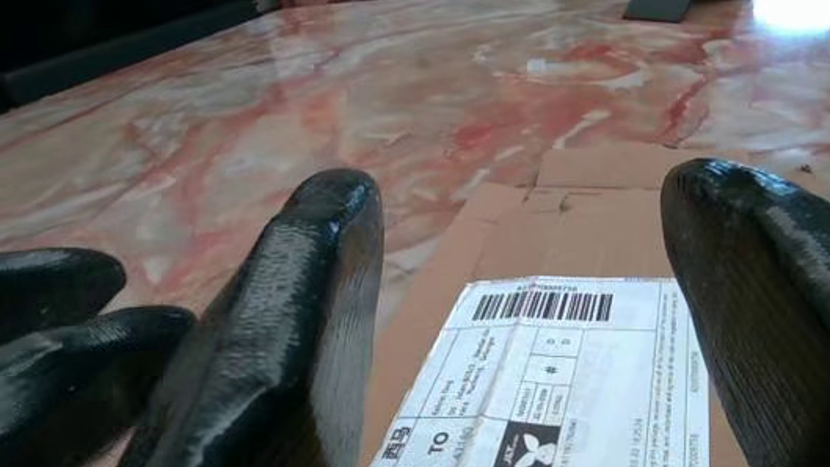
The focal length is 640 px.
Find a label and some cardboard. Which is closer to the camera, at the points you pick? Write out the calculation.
Label: at (560, 390), depth ≈ 20.8 cm
Cardboard: at (584, 220), depth ≈ 30.7 cm
Compare the depths: 20.8 < 30.7
Answer: label
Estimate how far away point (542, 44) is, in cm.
60.5
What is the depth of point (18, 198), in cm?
47.5
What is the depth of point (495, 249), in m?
0.299
